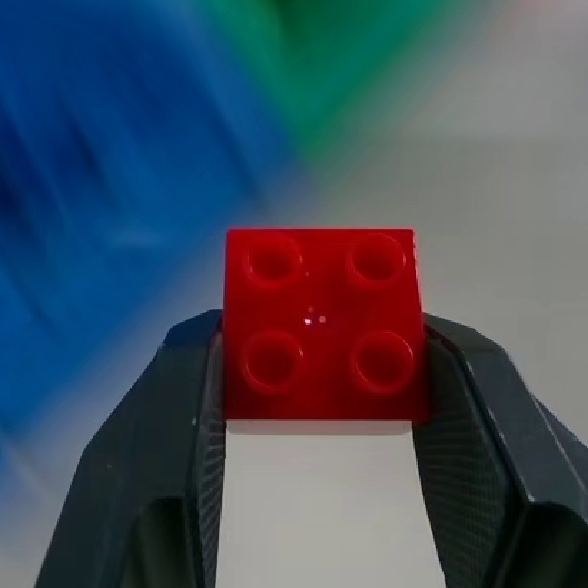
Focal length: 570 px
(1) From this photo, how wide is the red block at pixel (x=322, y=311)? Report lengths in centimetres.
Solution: 3.2
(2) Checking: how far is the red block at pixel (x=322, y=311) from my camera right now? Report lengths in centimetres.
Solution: 9.1
